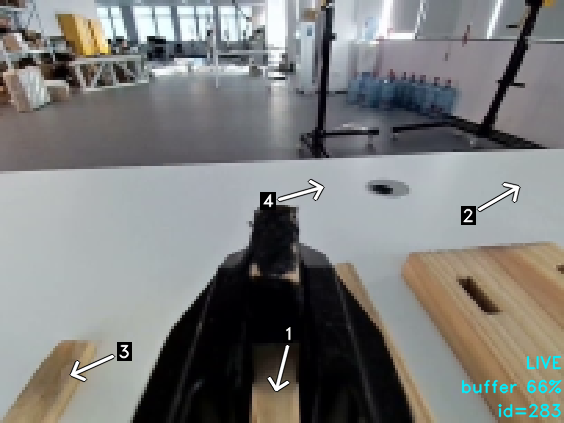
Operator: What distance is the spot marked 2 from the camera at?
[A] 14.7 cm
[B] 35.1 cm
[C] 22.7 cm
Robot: [B] 35.1 cm
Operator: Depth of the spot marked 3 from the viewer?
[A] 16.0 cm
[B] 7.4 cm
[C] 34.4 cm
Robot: [A] 16.0 cm
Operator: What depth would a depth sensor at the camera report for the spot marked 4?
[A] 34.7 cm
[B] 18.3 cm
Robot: [A] 34.7 cm
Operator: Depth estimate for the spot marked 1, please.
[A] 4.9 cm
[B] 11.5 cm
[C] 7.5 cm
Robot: [C] 7.5 cm
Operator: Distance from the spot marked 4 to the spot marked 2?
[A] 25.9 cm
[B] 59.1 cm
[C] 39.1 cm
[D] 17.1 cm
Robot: [A] 25.9 cm
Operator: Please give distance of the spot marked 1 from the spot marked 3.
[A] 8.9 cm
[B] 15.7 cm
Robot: [B] 15.7 cm
